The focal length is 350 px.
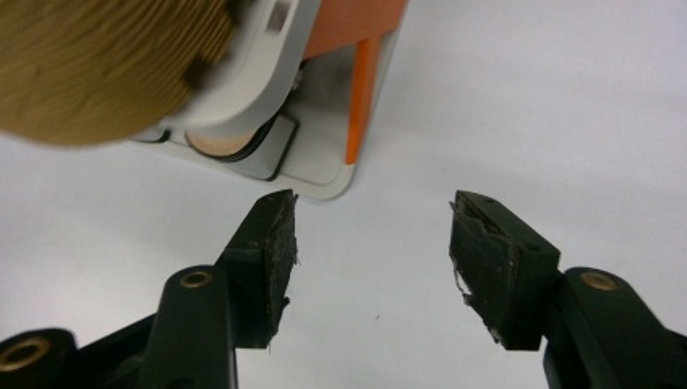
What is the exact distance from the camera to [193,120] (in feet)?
0.315

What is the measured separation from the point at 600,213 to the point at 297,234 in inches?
8.22

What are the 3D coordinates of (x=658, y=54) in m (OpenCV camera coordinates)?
(0.217, -0.096, 0.241)

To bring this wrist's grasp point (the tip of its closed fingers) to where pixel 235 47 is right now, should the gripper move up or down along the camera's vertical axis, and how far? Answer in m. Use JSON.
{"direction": "up", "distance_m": 0.047}

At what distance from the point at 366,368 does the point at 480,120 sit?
0.632ft

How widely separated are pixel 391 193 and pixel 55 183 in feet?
0.931

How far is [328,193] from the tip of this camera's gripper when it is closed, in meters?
0.141

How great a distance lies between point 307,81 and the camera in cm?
26.8

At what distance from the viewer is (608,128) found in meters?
0.240

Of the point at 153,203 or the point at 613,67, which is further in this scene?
the point at 153,203

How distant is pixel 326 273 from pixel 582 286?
204mm

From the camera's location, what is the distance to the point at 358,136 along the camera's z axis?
0.762 feet

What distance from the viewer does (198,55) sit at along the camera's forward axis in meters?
0.092

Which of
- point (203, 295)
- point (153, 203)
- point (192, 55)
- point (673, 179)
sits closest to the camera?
point (203, 295)

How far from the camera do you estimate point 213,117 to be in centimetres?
9.5

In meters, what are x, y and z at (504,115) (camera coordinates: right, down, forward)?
(0.116, -0.056, 0.251)

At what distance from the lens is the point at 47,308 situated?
285mm

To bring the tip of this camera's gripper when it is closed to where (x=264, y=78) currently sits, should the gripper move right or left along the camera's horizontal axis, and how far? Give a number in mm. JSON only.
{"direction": "left", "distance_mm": 30}

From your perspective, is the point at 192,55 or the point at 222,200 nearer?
the point at 192,55

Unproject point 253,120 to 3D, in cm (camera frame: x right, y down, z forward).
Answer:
(-2.5, -2.1, 10.0)

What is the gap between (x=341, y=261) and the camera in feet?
0.838

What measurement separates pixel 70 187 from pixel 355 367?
276 millimetres

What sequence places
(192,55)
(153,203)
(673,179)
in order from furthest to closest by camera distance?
(153,203) > (673,179) > (192,55)

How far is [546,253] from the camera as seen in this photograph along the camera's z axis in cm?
6.7

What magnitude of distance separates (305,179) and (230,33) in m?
0.165

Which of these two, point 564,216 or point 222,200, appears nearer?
point 564,216

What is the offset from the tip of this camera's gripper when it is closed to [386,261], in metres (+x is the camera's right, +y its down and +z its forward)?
(0.022, 0.041, 0.138)
